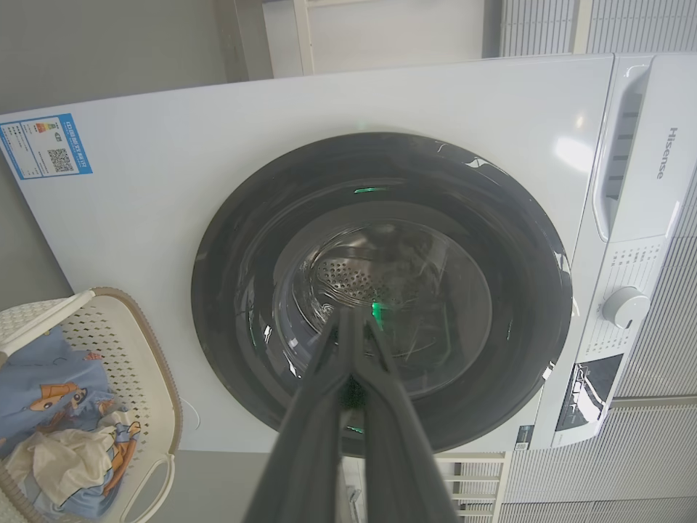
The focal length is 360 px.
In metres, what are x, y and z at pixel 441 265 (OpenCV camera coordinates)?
(0.127, 0.007, 0.475)

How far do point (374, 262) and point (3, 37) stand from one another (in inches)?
22.16

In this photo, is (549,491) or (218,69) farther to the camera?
(549,491)

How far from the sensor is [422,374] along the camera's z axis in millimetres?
540

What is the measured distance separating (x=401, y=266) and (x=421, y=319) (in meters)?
0.090

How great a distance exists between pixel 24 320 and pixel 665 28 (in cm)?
167.3

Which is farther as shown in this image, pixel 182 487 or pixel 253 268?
pixel 182 487

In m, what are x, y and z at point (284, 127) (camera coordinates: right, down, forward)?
(-0.068, -0.142, 0.390)

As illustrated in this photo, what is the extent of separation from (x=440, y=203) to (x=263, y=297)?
0.833ft

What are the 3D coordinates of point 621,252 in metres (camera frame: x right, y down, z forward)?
(0.344, -0.012, 0.429)

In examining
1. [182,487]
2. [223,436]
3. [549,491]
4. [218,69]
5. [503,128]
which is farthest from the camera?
[549,491]

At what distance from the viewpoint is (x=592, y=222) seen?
1.356 ft

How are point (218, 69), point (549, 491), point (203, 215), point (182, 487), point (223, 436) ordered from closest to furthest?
point (203, 215), point (223, 436), point (182, 487), point (218, 69), point (549, 491)

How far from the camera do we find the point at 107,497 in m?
0.448

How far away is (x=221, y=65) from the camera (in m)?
1.073

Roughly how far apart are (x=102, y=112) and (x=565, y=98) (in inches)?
19.43

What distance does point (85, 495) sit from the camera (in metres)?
0.409

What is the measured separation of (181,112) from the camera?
0.393 metres

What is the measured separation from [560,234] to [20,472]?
698mm

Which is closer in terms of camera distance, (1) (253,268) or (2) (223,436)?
(1) (253,268)

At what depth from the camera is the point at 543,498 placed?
6.814 ft

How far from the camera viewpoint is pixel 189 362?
554 mm

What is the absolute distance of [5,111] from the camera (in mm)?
453
